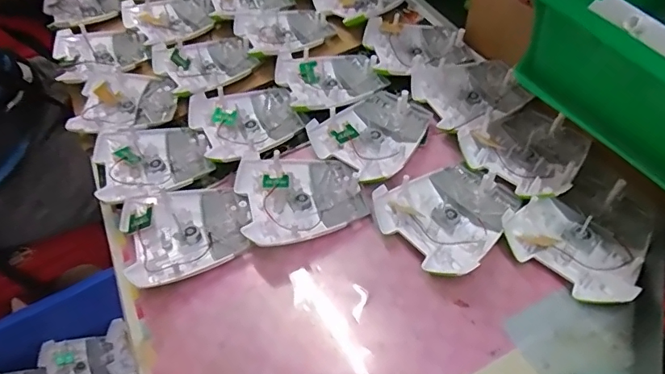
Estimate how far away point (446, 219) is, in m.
0.392
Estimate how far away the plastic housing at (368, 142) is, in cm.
46.8
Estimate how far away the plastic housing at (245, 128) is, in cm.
49.3
